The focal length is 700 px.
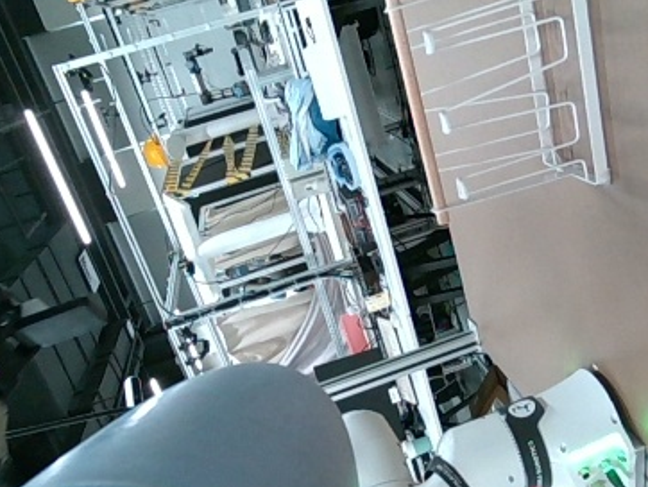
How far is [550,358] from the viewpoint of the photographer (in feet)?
3.65

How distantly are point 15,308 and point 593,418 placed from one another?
69.8cm

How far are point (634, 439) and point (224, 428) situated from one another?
84.2 centimetres

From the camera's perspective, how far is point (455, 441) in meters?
0.87

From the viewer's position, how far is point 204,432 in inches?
5.48

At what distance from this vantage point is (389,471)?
831mm

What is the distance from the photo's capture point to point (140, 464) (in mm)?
124

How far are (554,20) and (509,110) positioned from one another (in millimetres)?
173

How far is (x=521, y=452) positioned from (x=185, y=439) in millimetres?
792

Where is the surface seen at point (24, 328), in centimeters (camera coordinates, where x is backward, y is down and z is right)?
(-41.6, 5.0, -17.2)

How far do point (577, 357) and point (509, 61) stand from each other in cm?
43.4

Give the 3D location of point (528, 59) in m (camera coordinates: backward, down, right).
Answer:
(-0.821, -0.216, 0.243)

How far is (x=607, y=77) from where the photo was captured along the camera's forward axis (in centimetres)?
67.8

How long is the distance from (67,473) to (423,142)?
0.68 meters

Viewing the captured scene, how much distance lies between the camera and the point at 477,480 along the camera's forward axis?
0.83m

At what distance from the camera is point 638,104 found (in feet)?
2.08

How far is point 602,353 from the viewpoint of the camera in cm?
88.6

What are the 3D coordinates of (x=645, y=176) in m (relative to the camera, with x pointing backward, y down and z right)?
(-0.656, -0.066, 0.313)
